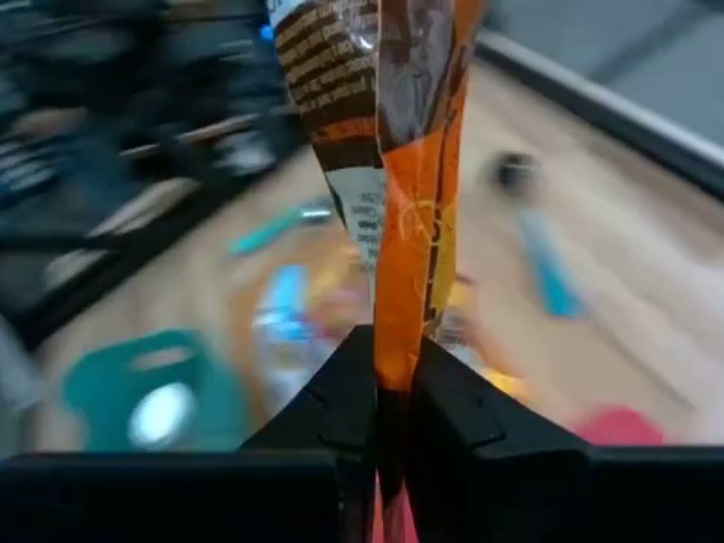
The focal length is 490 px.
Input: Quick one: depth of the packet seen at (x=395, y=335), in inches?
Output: I'd say 3.3 in.
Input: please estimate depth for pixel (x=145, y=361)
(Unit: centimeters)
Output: It's 42.9 cm away.
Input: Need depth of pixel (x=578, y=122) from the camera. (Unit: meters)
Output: I'd estimate 0.509 m.
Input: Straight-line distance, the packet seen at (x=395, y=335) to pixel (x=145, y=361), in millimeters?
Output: About 404 mm apart.
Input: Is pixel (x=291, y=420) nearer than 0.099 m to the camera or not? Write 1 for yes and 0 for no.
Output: 1
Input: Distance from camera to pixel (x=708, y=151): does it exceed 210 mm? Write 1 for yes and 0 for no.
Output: 1
